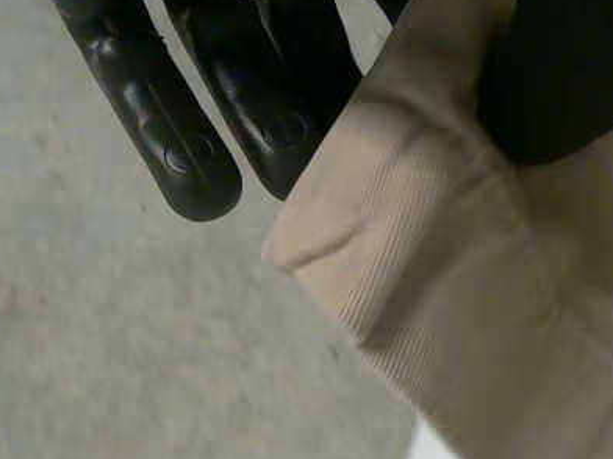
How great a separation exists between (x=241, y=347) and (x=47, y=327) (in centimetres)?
17.6

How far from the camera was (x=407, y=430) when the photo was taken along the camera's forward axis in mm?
608

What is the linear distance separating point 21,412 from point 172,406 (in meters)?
0.13

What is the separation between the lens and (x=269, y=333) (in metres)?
0.60

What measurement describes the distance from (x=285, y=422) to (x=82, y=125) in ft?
1.11

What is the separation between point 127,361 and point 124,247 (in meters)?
0.11

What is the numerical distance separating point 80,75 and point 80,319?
0.23m

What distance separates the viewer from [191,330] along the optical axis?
1.952 feet

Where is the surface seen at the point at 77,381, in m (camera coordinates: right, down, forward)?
(-0.209, 0.139, 0.588)

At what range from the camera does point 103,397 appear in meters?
0.59

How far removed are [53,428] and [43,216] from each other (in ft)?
0.64

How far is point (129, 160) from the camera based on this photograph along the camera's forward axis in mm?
589

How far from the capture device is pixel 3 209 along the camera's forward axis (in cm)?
58.1

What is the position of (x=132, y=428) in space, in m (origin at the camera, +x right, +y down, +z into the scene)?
(-0.160, 0.185, 0.591)

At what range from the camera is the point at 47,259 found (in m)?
0.58

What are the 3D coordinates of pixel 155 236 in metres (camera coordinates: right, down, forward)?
(-0.140, 0.006, 0.592)

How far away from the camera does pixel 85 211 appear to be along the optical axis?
586mm

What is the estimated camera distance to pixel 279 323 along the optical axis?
0.60m
